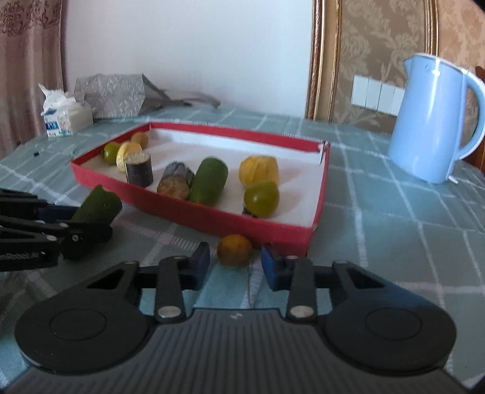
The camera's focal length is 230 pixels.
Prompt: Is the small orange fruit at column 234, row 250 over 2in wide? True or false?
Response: false

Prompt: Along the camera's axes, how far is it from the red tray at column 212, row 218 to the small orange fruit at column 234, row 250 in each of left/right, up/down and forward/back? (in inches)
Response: right by 0.7in, down by 0.7in and back by 1.3in

